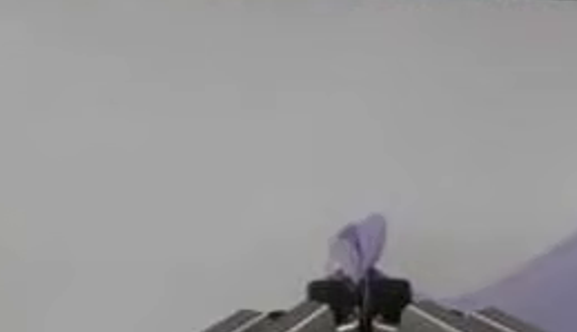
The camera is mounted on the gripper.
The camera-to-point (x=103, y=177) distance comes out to 35.7 cm.
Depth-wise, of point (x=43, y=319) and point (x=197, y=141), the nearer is point (x=43, y=319).
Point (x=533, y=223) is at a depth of 38.2 cm.
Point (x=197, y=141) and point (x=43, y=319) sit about 13.3 cm from each other.
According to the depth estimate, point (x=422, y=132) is 43.4 cm from the camera.
